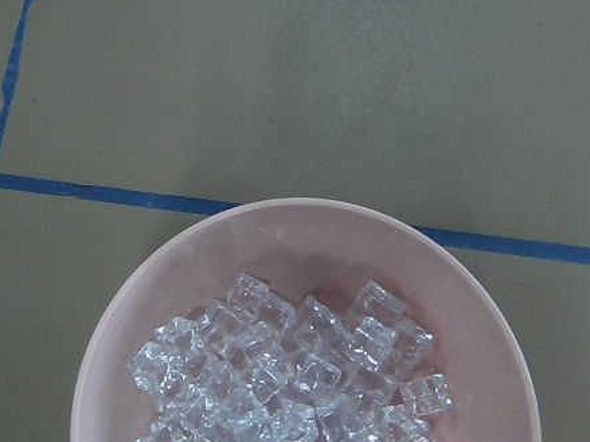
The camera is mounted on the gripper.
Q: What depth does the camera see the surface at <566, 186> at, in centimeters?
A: Approximately 38.2 cm
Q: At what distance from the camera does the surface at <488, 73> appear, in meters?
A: Approximately 0.398 m
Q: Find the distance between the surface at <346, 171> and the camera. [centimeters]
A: Approximately 39.0 cm
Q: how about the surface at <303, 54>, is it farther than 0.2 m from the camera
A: Yes
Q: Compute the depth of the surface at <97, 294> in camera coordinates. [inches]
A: Approximately 15.1 in
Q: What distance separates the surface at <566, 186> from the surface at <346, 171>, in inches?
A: Approximately 5.2 in
